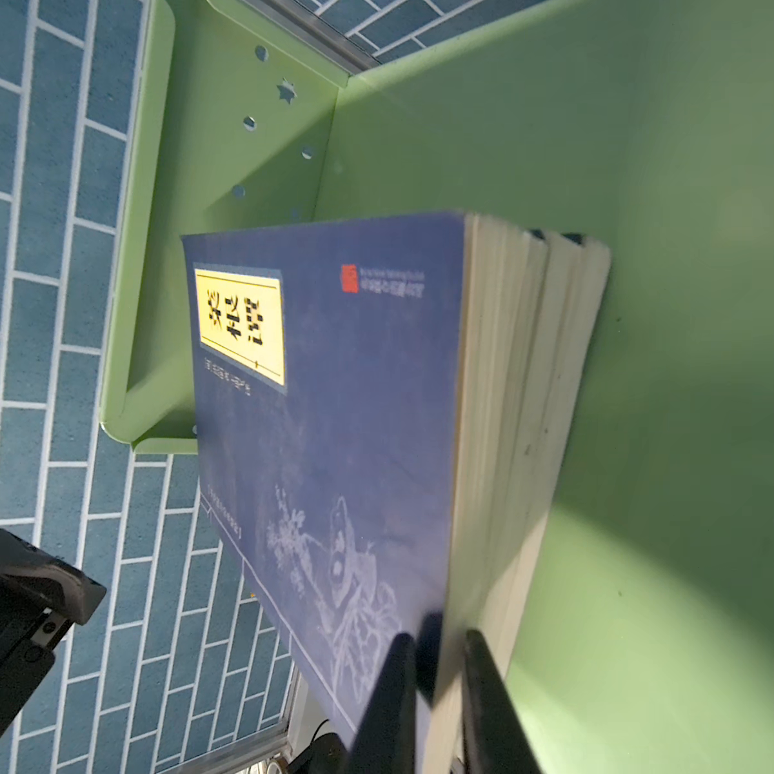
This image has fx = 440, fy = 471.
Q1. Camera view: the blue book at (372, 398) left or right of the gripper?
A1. Left.

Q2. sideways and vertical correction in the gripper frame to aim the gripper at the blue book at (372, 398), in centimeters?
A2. 1.2cm to the left / 4.4cm up.

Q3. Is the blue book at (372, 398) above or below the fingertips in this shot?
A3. Above.

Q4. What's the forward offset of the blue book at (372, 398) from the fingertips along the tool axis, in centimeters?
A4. 2.8cm.

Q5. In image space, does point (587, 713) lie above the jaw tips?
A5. No.

